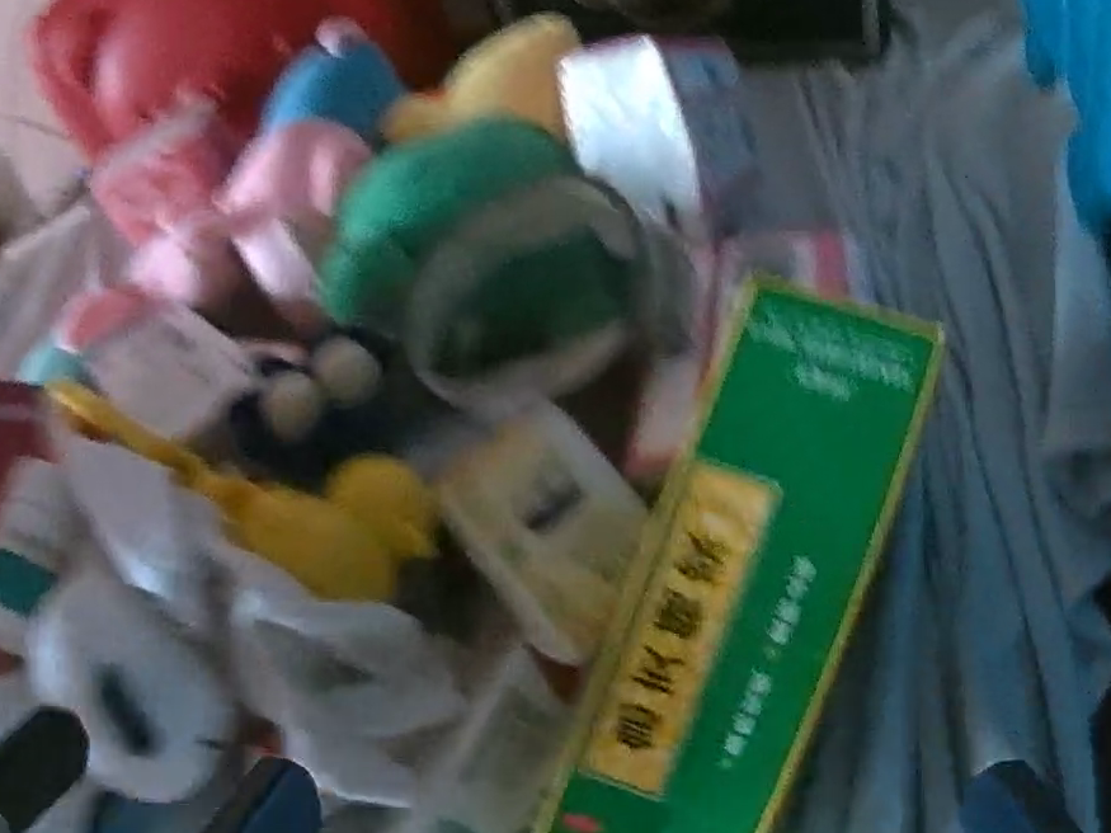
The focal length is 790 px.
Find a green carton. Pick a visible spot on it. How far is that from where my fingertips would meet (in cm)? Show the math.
Where the fingertips would meet: pixel (652, 750), depth ≈ 12.9 cm
Green carton: pixel (739, 607), depth ≈ 18.2 cm
Forward = object depth - fingertip depth = 18.2 - 12.9 = 5.3 cm
Right of the fingertips ≈ 2.1 cm
Down from the fingertips ≈ -1.9 cm
Total distance = √(forward² + right² + down²) = √(5.3² + 2.1² + (-1.9)²) = 6.0 cm
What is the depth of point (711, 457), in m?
0.187
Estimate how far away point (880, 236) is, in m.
0.333
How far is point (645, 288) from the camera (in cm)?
27.2
